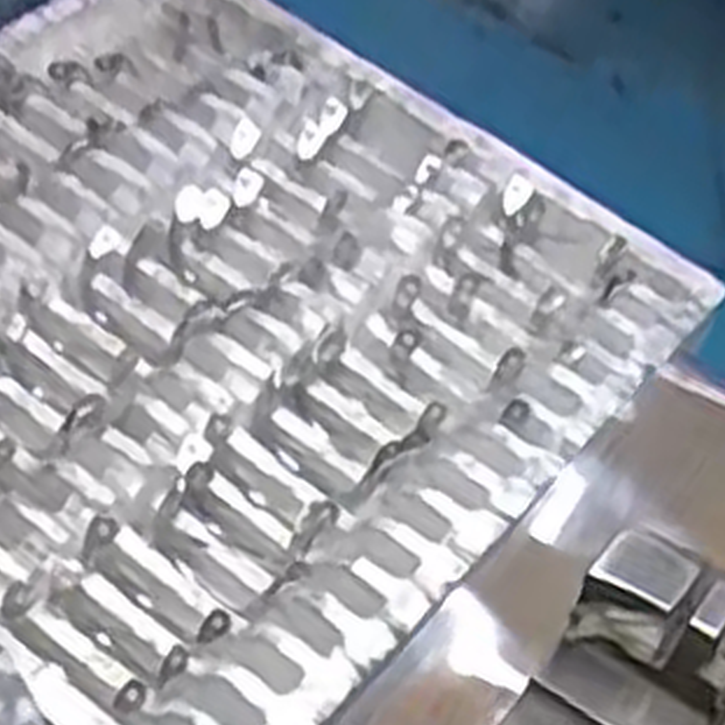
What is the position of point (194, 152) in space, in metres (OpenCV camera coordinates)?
(-0.120, -0.147, 1.019)

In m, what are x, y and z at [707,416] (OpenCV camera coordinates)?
(0.155, 0.025, 0.628)

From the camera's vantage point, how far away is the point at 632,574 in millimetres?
462

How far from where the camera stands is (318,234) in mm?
1009

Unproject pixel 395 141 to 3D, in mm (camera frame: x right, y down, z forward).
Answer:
(24, -164, 1076)

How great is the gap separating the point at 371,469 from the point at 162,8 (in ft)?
1.501

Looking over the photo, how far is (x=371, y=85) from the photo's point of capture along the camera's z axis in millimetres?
1069

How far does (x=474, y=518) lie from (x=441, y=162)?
323 millimetres

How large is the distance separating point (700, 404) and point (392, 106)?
501mm

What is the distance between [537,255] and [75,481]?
1.254 ft

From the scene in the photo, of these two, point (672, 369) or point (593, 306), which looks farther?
point (593, 306)

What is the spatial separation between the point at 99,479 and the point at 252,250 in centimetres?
23.4

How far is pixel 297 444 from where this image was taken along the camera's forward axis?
904mm

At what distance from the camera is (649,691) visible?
48.1 centimetres

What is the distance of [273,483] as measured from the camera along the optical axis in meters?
0.884

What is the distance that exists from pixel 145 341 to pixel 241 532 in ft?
0.497

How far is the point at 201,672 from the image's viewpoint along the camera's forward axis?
2.532 feet

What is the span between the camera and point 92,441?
2.786ft

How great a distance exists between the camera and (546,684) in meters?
0.483
